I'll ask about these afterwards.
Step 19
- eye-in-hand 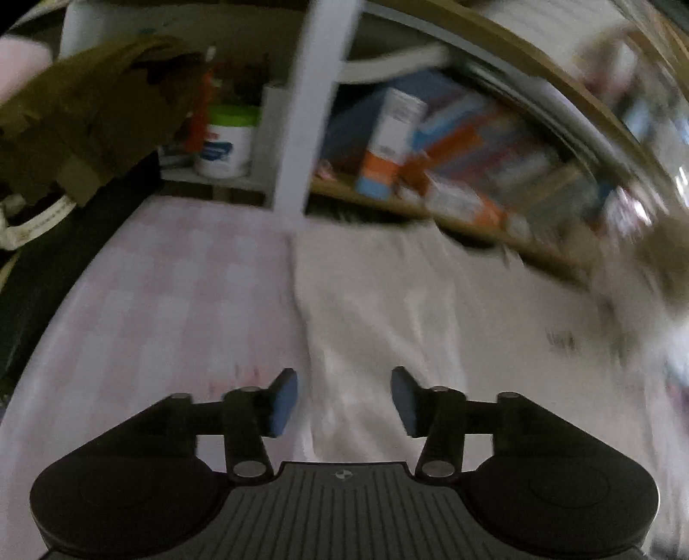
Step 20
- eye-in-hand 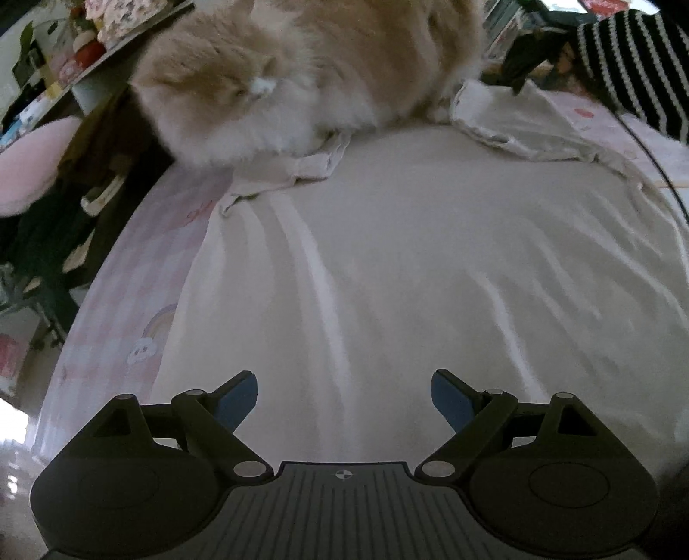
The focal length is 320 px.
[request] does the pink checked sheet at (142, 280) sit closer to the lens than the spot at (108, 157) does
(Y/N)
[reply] Y.
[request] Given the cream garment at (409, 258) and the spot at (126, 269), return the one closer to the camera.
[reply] The cream garment at (409, 258).
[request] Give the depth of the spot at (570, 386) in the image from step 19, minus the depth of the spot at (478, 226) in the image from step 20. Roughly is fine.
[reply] 5 cm.
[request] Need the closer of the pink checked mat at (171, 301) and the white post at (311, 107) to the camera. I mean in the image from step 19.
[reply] The pink checked mat.
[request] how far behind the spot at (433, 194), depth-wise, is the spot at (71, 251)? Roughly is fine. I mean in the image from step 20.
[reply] About 12 cm.
